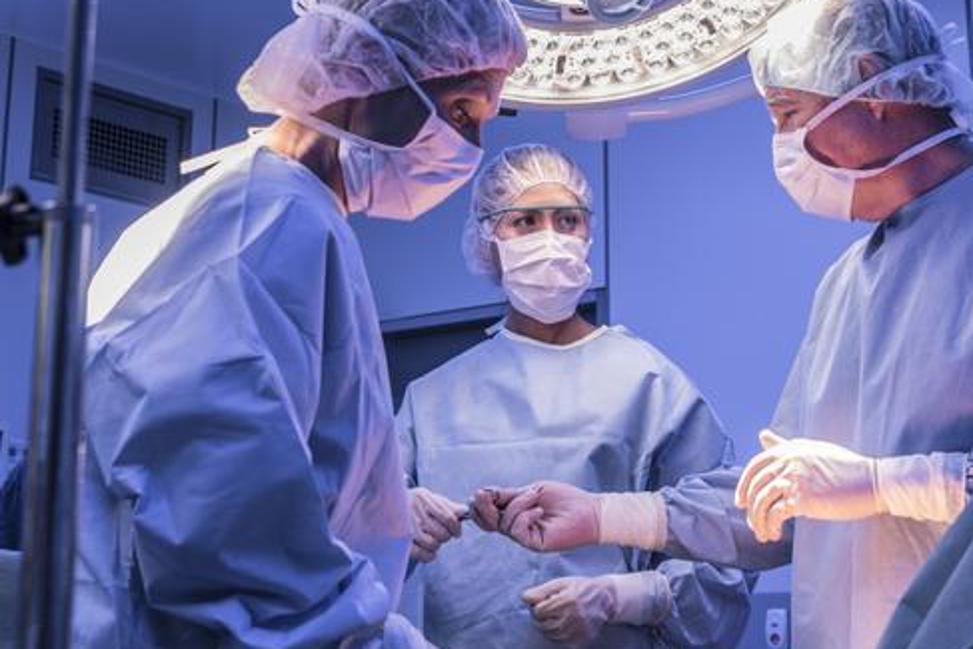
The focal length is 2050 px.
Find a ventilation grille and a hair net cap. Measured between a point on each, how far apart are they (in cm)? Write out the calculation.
Ventilation grille: at (114, 142), depth ≈ 404.6 cm
Hair net cap: at (402, 14), depth ≈ 205.5 cm
Offset across the image ≈ 81.7 cm
Depth offset = 404.6 - 205.5 = 199.1 cm
Straight-line distance = √(offset across the image² + depth offset²) = √(81.7² + 199.1²) = 215.2 cm
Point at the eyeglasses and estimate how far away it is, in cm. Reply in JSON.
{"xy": [542, 220], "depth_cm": 296.7}
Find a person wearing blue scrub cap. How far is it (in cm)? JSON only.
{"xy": [272, 432], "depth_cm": 175.3}
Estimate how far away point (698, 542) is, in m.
2.62
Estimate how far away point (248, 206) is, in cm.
188.3
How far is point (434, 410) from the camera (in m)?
3.08
